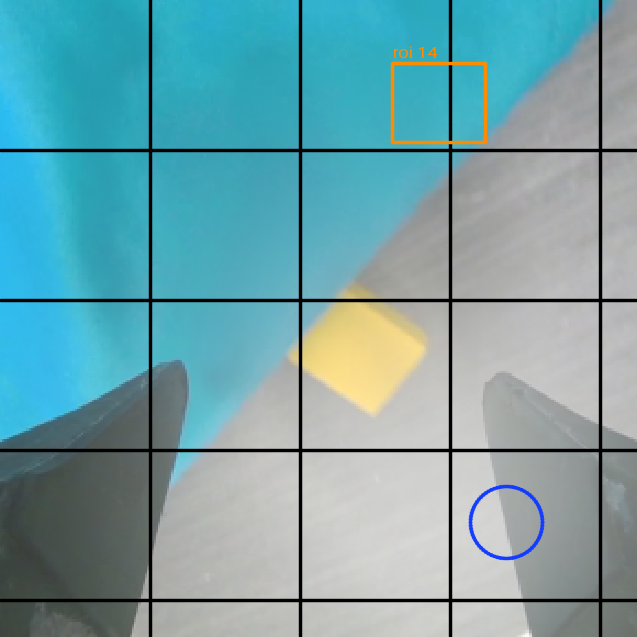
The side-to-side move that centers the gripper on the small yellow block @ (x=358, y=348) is 0.3 inches to the right.
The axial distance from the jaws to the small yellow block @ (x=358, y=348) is 0.4 inches.
